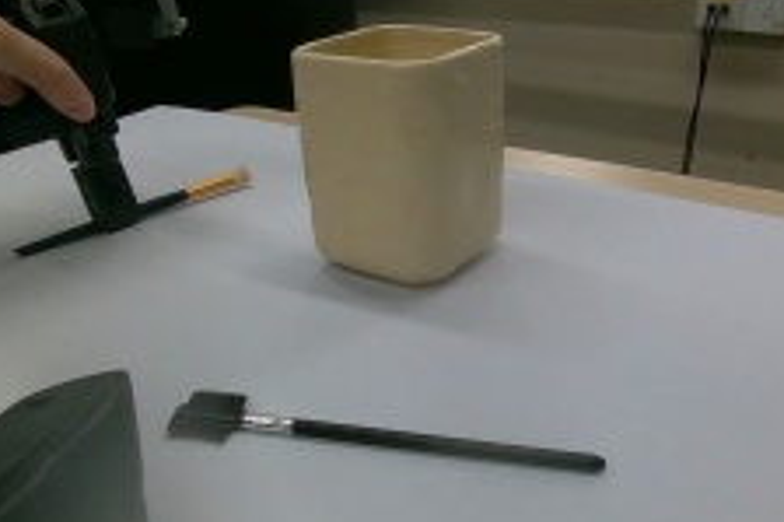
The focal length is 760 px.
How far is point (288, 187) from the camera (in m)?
0.516
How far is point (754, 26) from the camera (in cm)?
137.6
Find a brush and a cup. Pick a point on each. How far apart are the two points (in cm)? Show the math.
Brush: pixel (211, 415), depth ≈ 29.4 cm
Cup: pixel (397, 85), depth ≈ 32.5 cm
Difference in the image plane ≈ 15.5 cm
Depth difference = 32.5 - 29.4 = 3.1 cm
Total distance = sqrt(difference in the image plane^2 + depth difference^2) = sqrt(15.5^2 + 3.1^2) = 15.8 cm
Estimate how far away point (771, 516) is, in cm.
24.4
